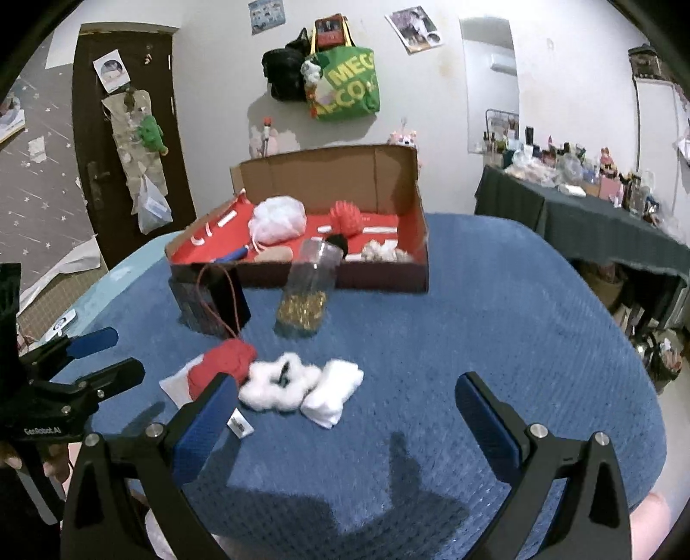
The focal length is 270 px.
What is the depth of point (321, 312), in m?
0.239
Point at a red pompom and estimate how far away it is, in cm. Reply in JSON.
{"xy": [346, 216], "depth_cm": 37.5}
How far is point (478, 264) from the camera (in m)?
0.321
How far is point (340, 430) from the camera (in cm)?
16.1
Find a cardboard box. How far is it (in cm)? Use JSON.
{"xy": [377, 178], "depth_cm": 44.5}
